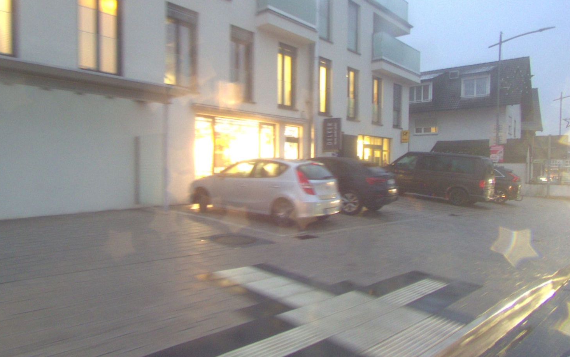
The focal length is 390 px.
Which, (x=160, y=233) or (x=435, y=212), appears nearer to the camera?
(x=160, y=233)

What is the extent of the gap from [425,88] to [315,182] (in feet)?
94.9

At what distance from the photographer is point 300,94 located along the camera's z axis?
1581 cm

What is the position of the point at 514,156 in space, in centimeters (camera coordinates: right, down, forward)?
(1541, -141, 2753)

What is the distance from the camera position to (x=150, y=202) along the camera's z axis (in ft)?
34.8

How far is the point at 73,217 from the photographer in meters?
8.57

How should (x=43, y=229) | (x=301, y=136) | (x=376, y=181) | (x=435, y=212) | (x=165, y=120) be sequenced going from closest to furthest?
(x=43, y=229), (x=165, y=120), (x=376, y=181), (x=435, y=212), (x=301, y=136)

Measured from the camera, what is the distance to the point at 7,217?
26.3 feet

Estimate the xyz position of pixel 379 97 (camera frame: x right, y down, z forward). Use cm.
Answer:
(511, -424, 2149)

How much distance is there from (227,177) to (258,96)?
528 cm

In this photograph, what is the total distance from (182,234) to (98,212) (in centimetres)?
360

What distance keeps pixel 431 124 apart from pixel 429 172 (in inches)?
750

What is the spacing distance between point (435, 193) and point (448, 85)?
70.8ft

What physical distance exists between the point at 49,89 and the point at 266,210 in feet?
18.8

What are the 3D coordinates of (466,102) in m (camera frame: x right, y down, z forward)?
(14.07, -5.69, 31.41)

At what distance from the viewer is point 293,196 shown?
8296 mm

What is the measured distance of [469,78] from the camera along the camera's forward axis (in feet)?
106

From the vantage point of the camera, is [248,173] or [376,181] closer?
[248,173]

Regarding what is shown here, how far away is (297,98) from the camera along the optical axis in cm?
1578

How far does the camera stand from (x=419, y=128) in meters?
34.4

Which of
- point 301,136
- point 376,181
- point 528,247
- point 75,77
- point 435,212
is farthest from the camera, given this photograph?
point 301,136

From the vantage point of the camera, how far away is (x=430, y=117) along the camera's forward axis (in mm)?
33757

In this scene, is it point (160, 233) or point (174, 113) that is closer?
point (160, 233)
